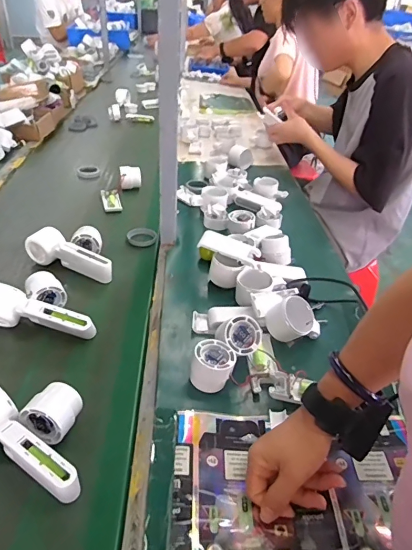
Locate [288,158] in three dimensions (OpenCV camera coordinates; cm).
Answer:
(41.0, -57.1, 206.1)

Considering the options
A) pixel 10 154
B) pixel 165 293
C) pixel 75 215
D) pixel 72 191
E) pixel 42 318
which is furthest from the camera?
pixel 10 154

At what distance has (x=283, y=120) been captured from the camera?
118.5 cm

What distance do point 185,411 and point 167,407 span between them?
0.076ft

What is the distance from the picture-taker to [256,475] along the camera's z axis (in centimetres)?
40.7

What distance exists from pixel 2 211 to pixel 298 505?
33.38 inches

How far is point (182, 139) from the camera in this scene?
1336 mm

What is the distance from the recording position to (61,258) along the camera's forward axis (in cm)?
74.1

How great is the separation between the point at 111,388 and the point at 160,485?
0.154 meters

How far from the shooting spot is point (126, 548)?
36.9cm

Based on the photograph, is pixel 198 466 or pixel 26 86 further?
pixel 26 86

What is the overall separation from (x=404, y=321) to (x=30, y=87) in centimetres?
141.1

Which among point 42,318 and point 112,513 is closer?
point 112,513

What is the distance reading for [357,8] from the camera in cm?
101.1

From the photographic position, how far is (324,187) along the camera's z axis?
4.217ft

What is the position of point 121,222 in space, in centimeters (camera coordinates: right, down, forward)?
(-18.6, -11.4, 92.1)

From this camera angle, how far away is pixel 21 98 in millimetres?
1283

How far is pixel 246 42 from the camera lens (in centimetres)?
259.1

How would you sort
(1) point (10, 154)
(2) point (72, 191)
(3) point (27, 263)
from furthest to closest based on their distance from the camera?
(1) point (10, 154) > (2) point (72, 191) > (3) point (27, 263)

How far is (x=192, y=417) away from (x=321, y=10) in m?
1.032

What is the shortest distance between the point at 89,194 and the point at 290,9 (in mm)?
692

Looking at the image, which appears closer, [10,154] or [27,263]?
[27,263]

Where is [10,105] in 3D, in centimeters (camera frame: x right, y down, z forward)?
(-57.1, -49.2, 125.1)
